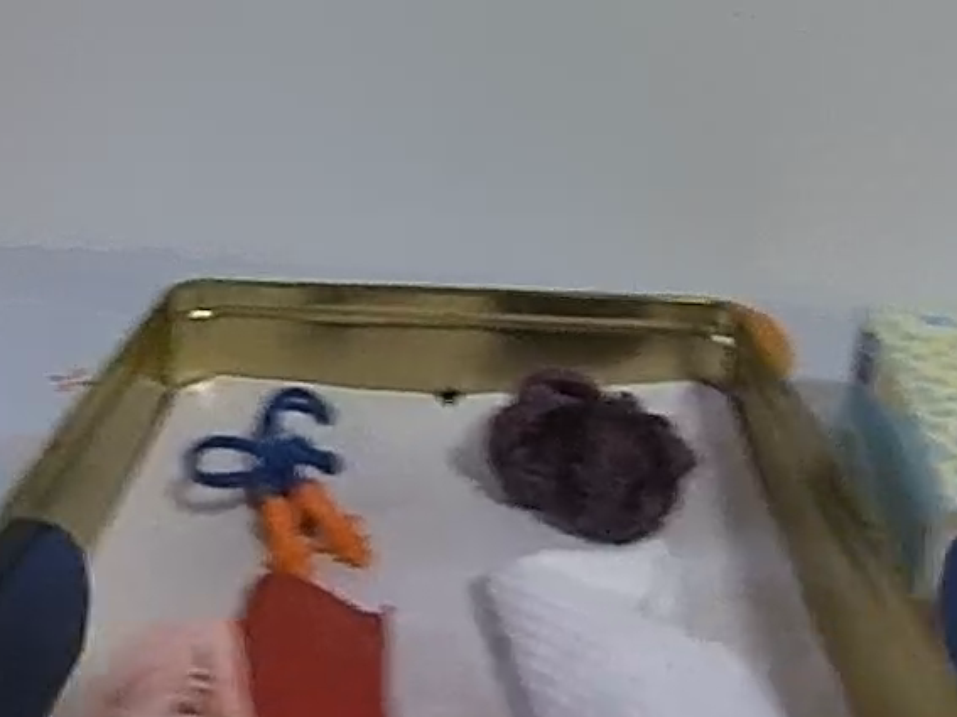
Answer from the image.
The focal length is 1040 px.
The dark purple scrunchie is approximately 2.2 in in width.
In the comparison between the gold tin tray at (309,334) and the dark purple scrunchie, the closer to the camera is the dark purple scrunchie.
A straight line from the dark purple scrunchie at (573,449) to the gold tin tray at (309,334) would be 4.5 in long.
